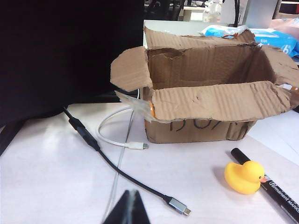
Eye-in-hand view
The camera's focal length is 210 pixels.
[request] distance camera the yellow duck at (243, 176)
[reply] ~11.0 inches
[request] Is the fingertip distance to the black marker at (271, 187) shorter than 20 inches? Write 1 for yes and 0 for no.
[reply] 1
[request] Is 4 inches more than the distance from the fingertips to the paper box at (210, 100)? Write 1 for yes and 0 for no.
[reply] 0
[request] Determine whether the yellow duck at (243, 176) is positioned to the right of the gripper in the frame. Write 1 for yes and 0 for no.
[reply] 1
